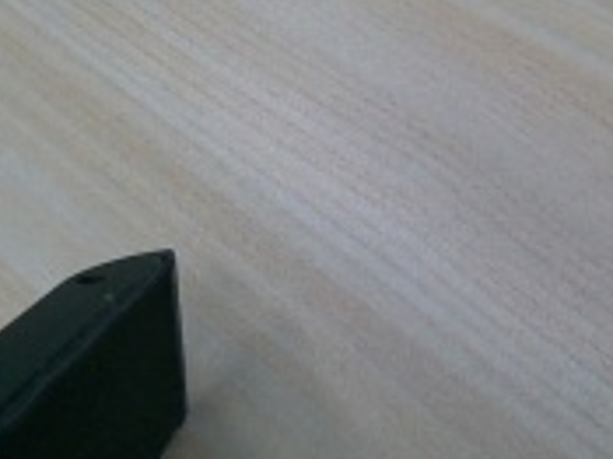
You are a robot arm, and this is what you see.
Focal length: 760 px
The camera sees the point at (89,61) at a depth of 0.136 metres.
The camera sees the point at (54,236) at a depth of 0.121 metres.
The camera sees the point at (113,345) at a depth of 0.074 metres.
